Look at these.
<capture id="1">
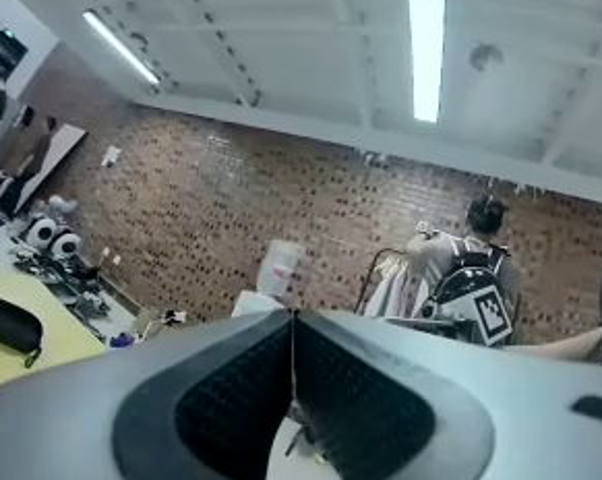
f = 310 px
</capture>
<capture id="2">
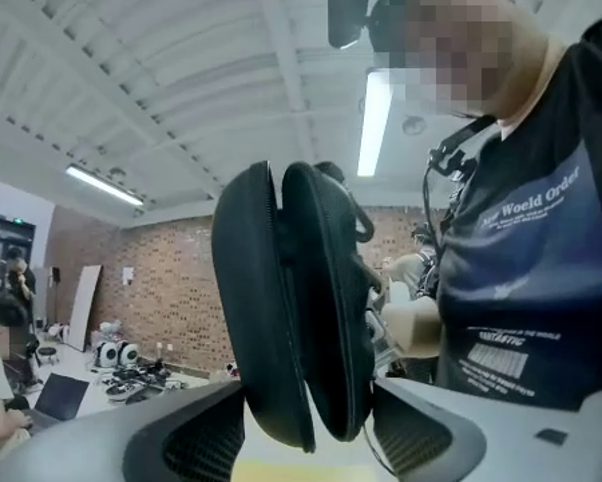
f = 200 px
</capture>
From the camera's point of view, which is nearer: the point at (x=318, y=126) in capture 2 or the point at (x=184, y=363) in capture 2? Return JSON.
{"result": "point at (x=318, y=126) in capture 2"}
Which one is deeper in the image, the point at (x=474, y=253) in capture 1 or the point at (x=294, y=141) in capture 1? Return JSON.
{"result": "point at (x=294, y=141) in capture 1"}
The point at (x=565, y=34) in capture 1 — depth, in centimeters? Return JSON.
{"result_cm": 134}
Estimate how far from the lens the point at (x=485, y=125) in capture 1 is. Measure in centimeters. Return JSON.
{"result_cm": 255}
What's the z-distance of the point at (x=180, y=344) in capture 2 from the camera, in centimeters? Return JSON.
{"result_cm": 260}
